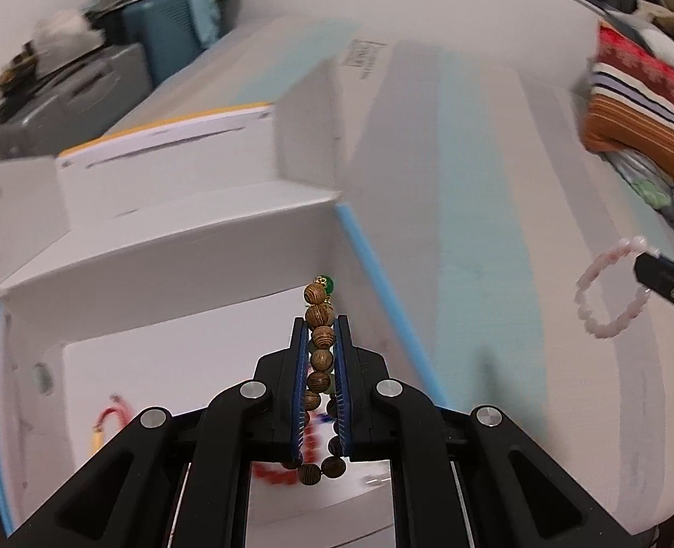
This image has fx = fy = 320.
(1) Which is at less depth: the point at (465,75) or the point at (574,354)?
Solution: The point at (574,354) is the nearer one.
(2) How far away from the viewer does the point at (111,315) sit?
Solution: It's about 0.263 m away.
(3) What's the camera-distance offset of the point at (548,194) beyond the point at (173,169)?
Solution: The point at (548,194) is 0.121 m farther back.
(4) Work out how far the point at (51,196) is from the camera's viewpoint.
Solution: Roughly 0.301 m from the viewpoint.
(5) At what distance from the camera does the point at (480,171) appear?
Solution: 0.528 m from the camera.
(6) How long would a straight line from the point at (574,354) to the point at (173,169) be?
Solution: Approximately 0.598 m.
